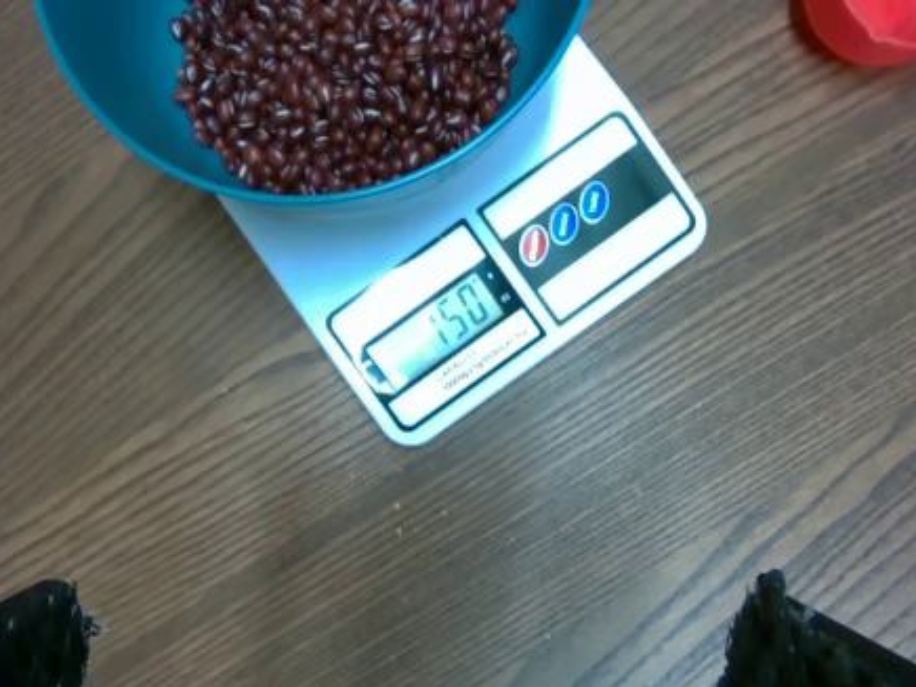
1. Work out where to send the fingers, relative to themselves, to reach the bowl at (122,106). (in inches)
3.6 inches to the left / 2.2 inches up / 6.2 inches forward
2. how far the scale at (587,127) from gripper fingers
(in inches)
8.8 inches
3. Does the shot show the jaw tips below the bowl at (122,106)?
yes
